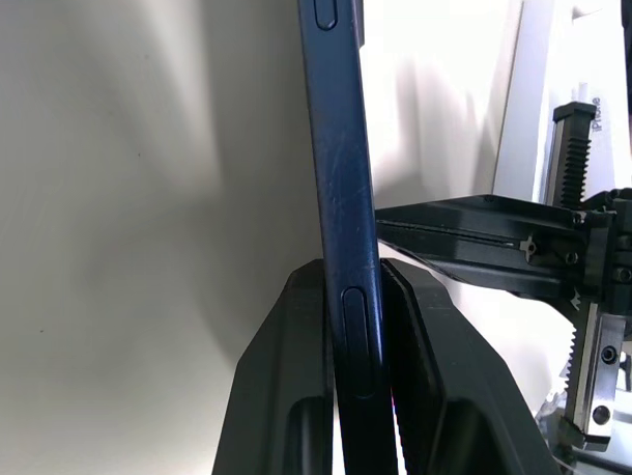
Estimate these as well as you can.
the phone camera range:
71 mm
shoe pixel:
shoe not found
